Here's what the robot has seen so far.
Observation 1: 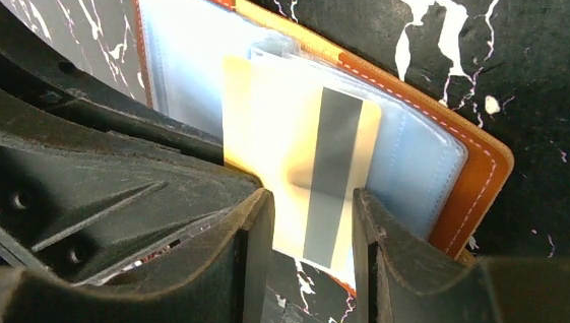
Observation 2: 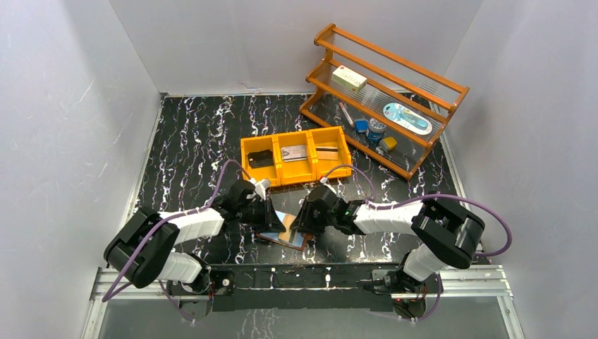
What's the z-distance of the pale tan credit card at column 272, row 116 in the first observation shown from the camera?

148 mm

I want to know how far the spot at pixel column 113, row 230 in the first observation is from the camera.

172 mm

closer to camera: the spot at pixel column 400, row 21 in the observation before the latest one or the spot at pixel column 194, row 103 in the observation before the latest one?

the spot at pixel column 400, row 21 in the observation before the latest one

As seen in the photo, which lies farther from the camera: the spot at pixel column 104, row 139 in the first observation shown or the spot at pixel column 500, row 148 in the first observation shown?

the spot at pixel column 104, row 139 in the first observation shown

